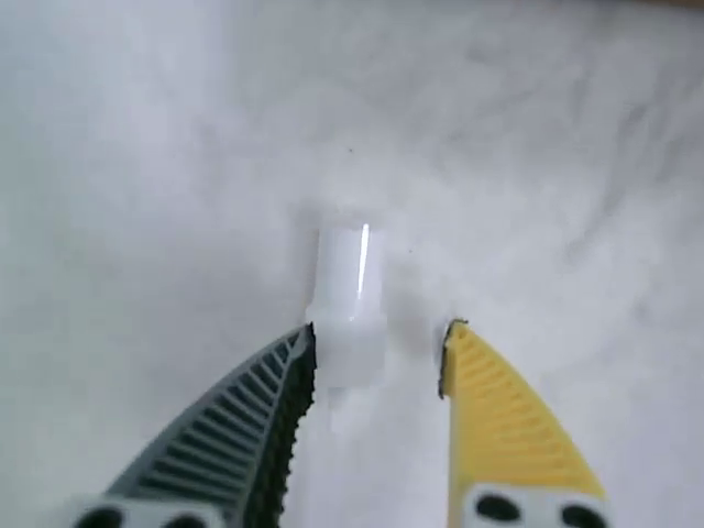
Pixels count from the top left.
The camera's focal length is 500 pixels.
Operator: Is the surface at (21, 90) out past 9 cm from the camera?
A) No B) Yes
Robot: B)
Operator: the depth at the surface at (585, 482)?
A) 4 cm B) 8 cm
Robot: B)
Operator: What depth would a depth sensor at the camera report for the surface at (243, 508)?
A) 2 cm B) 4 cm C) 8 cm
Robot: C)
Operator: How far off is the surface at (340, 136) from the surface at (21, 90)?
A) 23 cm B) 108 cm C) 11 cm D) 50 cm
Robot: C)
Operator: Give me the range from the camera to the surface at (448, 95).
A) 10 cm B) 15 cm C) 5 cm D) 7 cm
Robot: B)
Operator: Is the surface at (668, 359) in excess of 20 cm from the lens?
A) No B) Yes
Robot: A)
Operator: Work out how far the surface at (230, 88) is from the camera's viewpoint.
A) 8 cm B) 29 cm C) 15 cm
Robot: C)
